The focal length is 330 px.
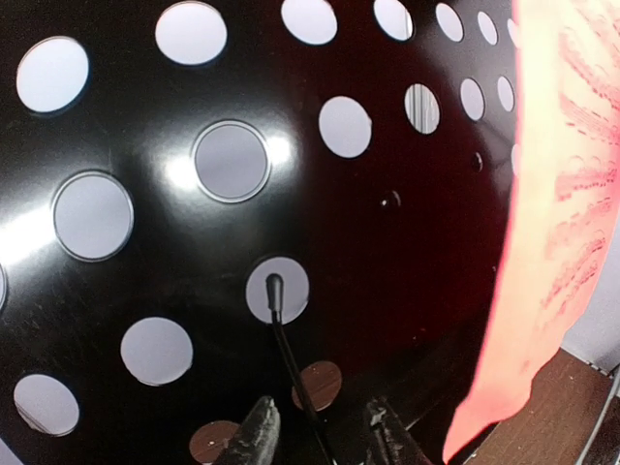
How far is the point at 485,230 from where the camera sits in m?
0.159

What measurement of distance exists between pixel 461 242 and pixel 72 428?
0.175m

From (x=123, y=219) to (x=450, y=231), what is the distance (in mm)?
131

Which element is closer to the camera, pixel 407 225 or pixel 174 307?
pixel 174 307

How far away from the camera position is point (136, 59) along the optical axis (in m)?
0.072

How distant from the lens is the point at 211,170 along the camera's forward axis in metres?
0.088

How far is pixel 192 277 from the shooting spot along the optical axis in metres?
0.089

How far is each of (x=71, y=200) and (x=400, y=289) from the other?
0.120 meters

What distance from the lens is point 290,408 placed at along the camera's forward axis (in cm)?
11.0

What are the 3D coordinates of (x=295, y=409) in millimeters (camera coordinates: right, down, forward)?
(-8, 63, 112)

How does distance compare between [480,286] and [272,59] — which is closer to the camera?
[272,59]

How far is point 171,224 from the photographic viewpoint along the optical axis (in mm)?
84

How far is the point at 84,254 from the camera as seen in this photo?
7.2cm

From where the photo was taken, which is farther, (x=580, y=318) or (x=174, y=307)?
(x=580, y=318)

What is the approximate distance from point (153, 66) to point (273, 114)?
0.131 ft

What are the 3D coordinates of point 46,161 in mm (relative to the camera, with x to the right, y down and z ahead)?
(-71, -21, 63)

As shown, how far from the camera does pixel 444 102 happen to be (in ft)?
0.435
